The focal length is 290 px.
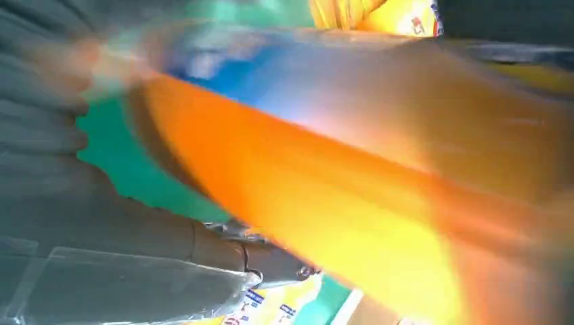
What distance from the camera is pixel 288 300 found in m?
0.35

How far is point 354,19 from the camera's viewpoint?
321mm

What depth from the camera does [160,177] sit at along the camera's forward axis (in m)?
0.24

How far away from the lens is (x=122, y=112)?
197 mm
